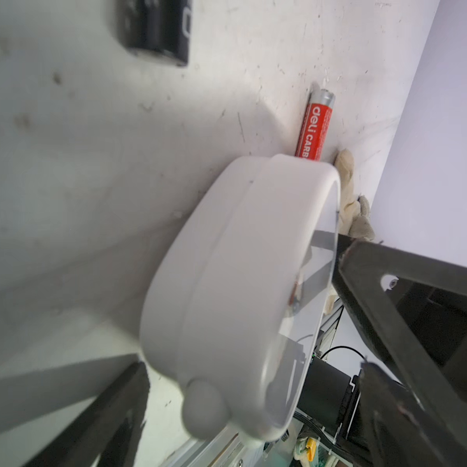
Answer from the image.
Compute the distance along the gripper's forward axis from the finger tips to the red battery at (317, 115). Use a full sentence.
The approach-axis offset between the TCP and the red battery at (317, 115) is 3.6 in.
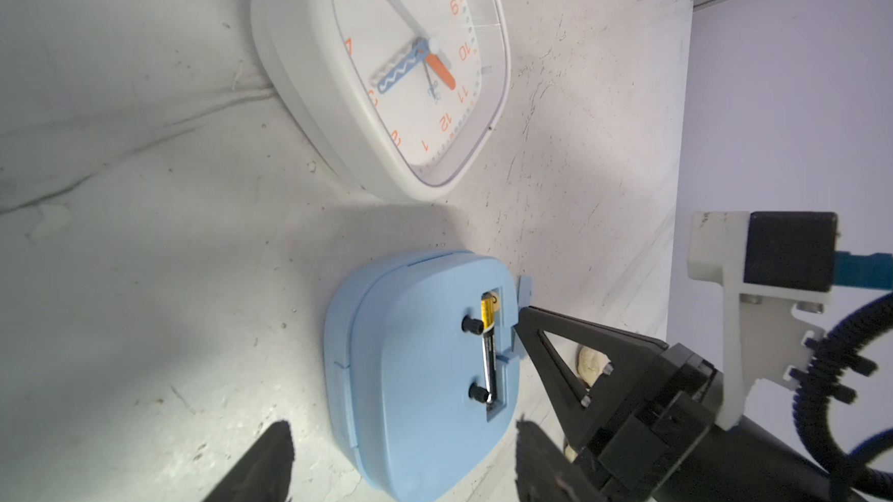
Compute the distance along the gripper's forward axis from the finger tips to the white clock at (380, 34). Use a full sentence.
The approach-axis offset between the TCP and the white clock at (380, 34) is 2.7 in.
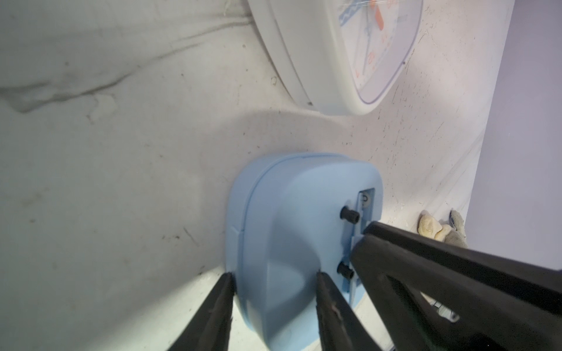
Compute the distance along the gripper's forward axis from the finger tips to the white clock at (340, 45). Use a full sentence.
The approach-axis offset between the TCP and the white clock at (340, 45) is 1.0 in.
